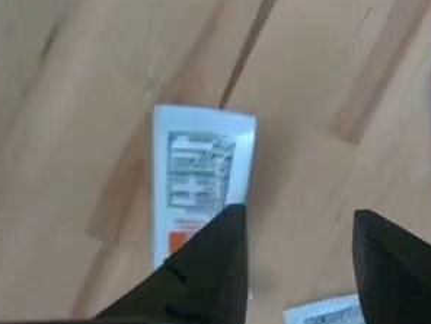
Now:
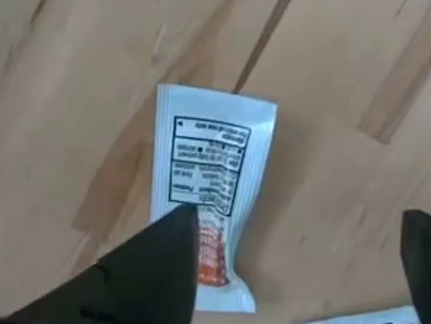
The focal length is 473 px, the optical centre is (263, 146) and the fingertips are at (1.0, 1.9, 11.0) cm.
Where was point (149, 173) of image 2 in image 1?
[150, 183]
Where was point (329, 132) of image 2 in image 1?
[306, 136]
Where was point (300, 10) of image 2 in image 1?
[274, 32]
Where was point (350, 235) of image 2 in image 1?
[330, 227]
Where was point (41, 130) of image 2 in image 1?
[55, 150]
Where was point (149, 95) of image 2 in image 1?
[147, 112]
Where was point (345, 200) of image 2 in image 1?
[325, 196]
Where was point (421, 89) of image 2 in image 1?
[384, 94]
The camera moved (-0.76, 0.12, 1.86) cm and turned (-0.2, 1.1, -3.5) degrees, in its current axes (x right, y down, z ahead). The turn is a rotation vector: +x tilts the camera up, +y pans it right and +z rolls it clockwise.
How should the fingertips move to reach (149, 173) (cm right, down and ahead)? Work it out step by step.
In image 1: (150, 183)
Lens distortion: small, but the point shifts too little to triangulate reliably
Estimated depth ≈ 13.1 cm
Right of the camera = (x − centre x) × depth ÷ focal length = (149 − 263) × 13.1 ÷ 473 = -3.2 cm
Down from the camera = (y − centre y) × depth ÷ focal length = (173 − 146) × 13.1 ÷ 473 = 0.7 cm
From the fingertips = (right, down, depth) − fingertips = (-3.2, 0.7, 13.1) − (1.0, 1.9, 11.0) = (-4.2, -1.2, 2.1) cm
Would closing now pinch that exact spot? no
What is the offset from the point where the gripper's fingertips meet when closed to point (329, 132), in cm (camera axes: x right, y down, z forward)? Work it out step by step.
In image 1: (306, 136)
Lens distortion: small
Without the rotation = (306, 136) rotated by (0.2, -1.1, 3.5) degrees = (297, 137)
Parallax in x = 297 − 329 = -32 px
Pixels from centre = 297 − 263 = 34 px
Depth = (focal length × move right − pixels from centre × move ahead) ÷ parallax = (473 × (-0.76) − 34 × 1.86) ÷ (-32) = (-359.48 − 63.24) ÷ (-32) = -422.72 ÷ (-32) = 13.2 cm
Right of the camera = (x − centre x) × depth ÷ focal length = (329 − 263) × 13.2 ÷ 473 = 1.8 cm
Down from the camera = (y − centre y) × depth ÷ focal length = (132 − 146) × 13.2 ÷ 473 = -0.4 cm
From the fingertips = (right, down, depth) − fingertips = (1.8, -0.4, 13.2) − (1.0, 1.9, 11.0) = (0.8, -2.3, 2.2) cm
Would closing now pinch that exact spot? no
